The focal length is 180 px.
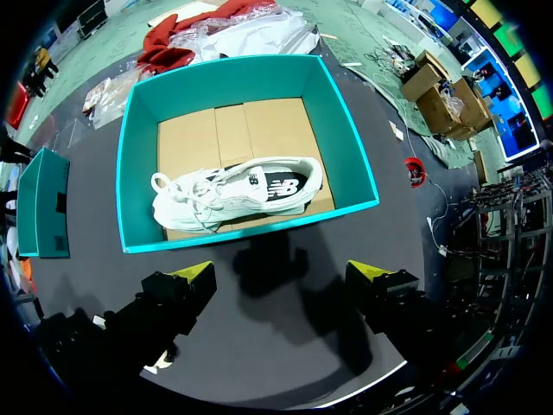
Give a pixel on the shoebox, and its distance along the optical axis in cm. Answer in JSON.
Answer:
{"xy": [251, 233], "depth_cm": 20.7}

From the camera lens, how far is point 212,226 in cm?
28.2

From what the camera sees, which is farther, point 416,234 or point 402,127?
point 402,127

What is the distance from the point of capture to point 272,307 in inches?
12.62

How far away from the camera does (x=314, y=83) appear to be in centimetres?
31.6

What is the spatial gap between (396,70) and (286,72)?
2.604 meters

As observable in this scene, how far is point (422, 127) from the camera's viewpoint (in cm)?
147.7

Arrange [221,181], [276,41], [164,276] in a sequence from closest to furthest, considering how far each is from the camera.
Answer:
1. [164,276]
2. [221,181]
3. [276,41]

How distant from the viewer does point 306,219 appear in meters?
0.214

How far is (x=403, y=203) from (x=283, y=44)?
1.882 metres

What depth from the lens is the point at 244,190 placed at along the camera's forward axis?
0.812 ft

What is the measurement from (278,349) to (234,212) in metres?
0.322

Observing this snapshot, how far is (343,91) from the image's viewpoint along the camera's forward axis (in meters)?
0.441

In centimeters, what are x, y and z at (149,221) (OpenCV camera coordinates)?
(-22.6, 3.8, 26.1)

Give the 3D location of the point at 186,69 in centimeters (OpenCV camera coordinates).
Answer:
(-16.2, -22.9, 23.2)

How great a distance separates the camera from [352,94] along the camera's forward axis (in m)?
0.445

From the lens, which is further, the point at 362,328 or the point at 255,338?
the point at 362,328

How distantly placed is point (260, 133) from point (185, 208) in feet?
0.714
